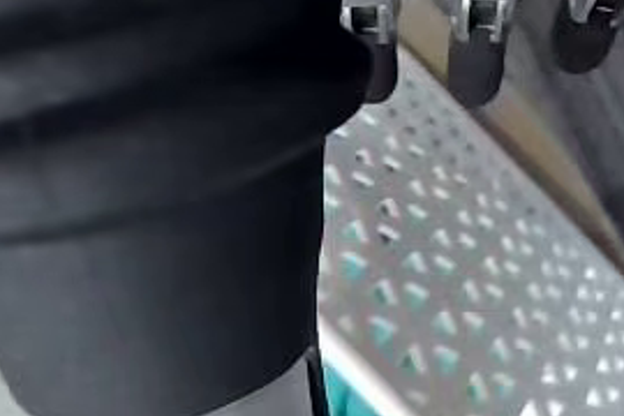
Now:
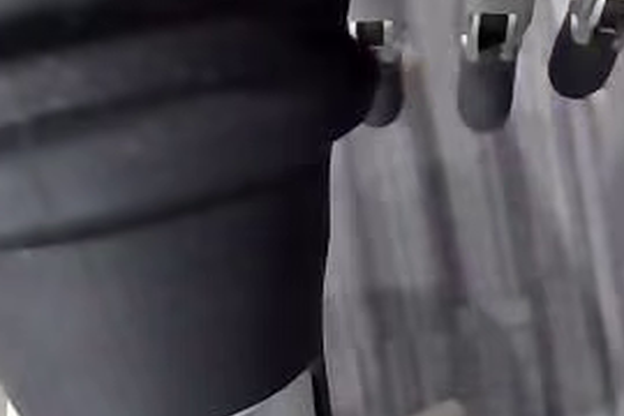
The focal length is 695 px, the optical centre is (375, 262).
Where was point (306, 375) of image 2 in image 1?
on the gripper
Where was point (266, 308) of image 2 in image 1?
on the gripper
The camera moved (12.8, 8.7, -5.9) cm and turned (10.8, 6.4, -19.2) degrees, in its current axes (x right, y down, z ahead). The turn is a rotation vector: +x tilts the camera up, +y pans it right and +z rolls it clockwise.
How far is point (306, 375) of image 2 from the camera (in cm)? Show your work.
Same point in image 1: it moves with the camera, so can't triangulate
Estimated depth: about 7.1 cm
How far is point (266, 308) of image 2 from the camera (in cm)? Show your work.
Same point in image 1: it moves with the camera, so can't triangulate
Estimated depth: about 6.4 cm
